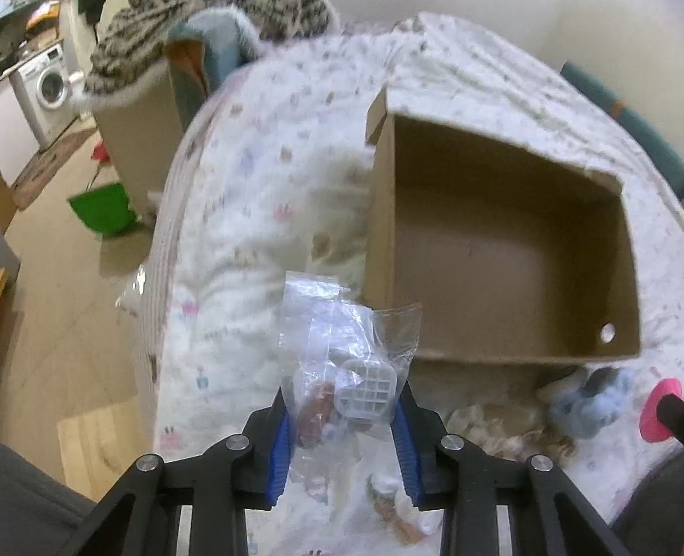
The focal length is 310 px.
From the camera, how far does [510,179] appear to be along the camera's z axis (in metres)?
0.270

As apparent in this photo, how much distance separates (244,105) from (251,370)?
366 millimetres

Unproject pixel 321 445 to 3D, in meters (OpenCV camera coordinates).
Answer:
(-0.008, 0.061, 0.100)

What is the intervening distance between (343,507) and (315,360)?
16.2 cm

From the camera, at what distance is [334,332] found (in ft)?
0.359

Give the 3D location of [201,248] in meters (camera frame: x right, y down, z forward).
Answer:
(-0.142, -0.032, 0.288)

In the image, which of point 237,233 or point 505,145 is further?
point 237,233

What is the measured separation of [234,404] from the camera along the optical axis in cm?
21.9

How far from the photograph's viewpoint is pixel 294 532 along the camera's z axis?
166 mm

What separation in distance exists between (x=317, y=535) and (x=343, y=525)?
22 mm

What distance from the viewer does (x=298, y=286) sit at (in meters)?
0.115

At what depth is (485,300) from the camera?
0.962 ft

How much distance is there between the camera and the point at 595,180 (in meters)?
0.229

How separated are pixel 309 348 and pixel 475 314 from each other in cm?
23.4

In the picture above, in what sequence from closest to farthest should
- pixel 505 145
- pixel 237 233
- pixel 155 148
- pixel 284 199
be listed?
pixel 505 145
pixel 237 233
pixel 284 199
pixel 155 148

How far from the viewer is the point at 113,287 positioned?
2.651 feet

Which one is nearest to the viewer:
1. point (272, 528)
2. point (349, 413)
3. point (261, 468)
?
point (261, 468)

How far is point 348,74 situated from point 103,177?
52.07 inches

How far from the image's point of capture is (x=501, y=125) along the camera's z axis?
1.870 feet

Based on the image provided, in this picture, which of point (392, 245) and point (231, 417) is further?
point (231, 417)

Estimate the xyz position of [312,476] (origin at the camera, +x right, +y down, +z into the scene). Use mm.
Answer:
(-23, 153, 201)

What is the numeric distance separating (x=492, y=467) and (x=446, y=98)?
77.8cm

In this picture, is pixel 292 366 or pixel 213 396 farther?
pixel 213 396
